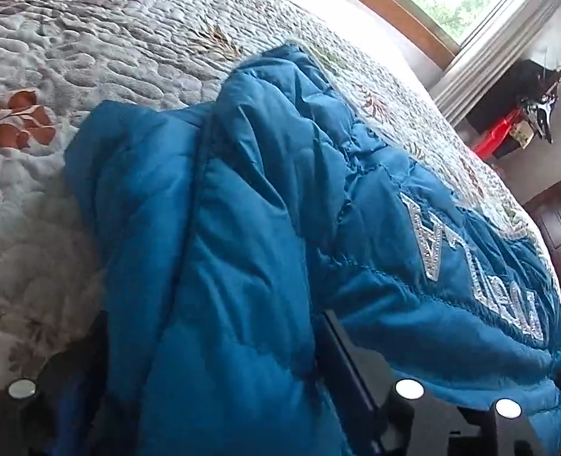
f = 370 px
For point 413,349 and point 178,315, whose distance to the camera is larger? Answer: The more distant is point 413,349.
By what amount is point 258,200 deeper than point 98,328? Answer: Close to 0.027 m.
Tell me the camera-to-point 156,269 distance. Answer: Point 156,269 sits about 0.091 m away.
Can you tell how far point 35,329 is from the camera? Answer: That's 0.105 m.
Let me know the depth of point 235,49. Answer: Roughly 0.328 m.
